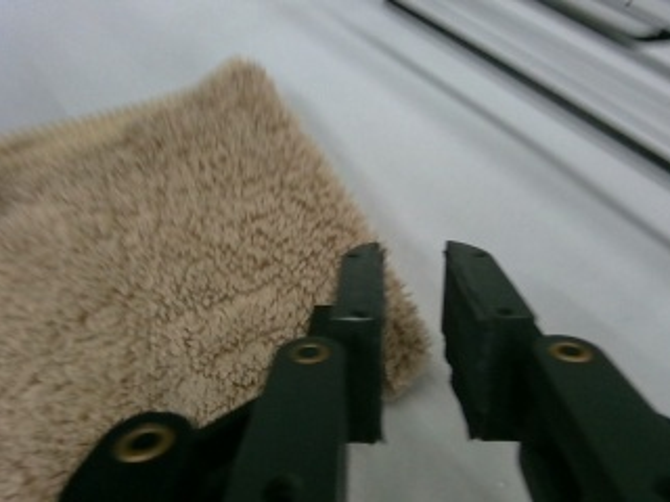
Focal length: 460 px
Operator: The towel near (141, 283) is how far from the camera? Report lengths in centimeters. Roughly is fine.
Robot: 12 centimeters
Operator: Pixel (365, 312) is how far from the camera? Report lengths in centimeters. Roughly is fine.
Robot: 8 centimeters
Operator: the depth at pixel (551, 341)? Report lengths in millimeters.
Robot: 67 millimeters
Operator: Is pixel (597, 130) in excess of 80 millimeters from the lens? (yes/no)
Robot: Yes
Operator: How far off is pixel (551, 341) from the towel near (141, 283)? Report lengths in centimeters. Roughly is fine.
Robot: 10 centimeters
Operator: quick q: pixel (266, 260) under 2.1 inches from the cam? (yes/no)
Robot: No
